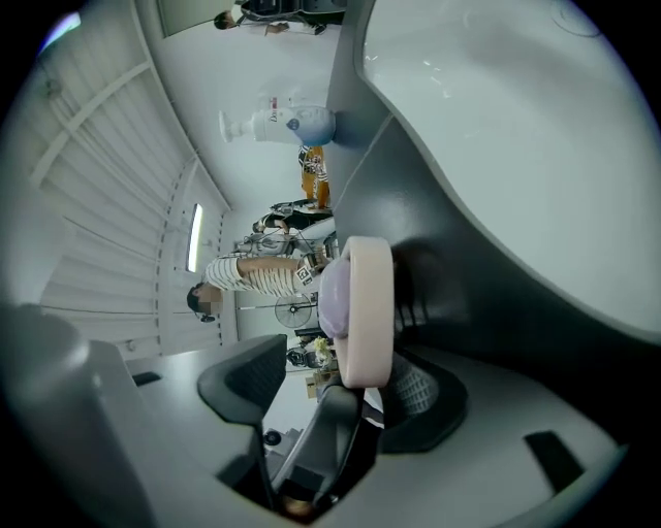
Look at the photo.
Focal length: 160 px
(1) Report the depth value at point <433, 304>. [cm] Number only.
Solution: 8
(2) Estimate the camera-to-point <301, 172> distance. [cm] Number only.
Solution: 331
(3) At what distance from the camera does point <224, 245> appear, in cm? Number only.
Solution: 376
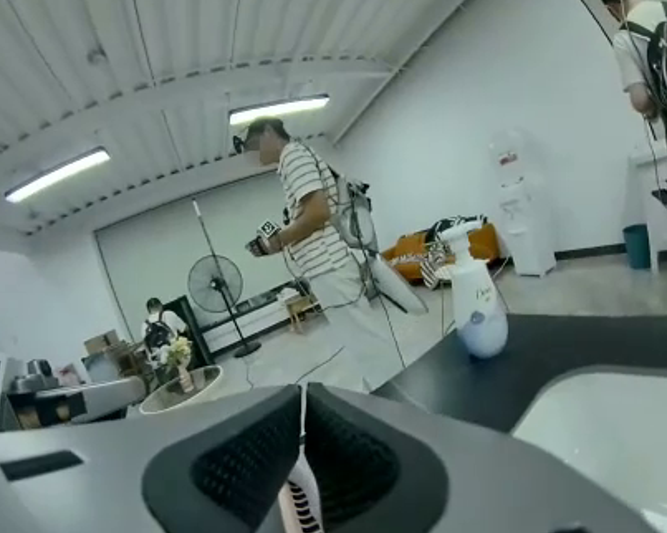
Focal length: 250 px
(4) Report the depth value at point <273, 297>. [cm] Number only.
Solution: 391
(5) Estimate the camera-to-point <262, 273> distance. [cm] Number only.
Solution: 406
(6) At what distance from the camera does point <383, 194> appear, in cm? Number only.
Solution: 413
